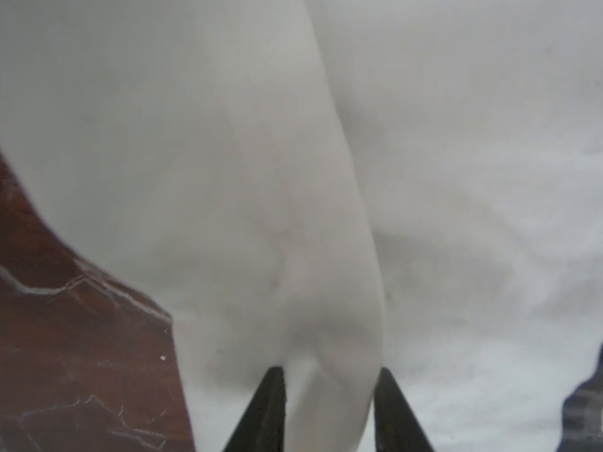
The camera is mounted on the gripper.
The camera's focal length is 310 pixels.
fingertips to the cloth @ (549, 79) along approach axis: 1.3 cm
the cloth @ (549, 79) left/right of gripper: right
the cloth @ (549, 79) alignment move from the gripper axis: 4.9 cm right and 8.1 cm up
